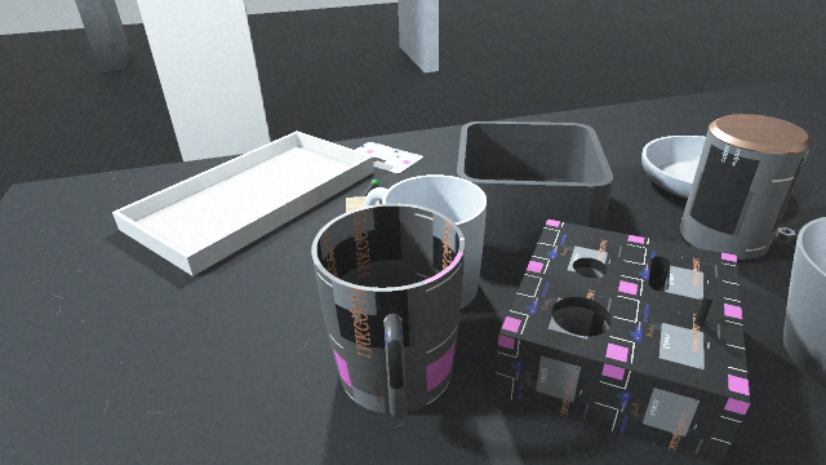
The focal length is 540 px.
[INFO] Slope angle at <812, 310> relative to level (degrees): 79
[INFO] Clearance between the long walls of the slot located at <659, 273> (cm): 1.3
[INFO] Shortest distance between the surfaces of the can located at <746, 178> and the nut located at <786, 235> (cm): 1.4
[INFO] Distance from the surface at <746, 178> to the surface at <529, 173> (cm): 22.2
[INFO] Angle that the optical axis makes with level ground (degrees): 34
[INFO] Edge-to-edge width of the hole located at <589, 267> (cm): 2.4
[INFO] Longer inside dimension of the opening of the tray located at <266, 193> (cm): 23.5
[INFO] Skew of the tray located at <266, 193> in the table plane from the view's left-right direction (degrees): 52
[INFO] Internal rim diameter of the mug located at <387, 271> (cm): 8.6
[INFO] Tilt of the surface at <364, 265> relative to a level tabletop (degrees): 87
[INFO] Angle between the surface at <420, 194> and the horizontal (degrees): 89
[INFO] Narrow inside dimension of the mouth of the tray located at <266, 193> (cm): 12.1
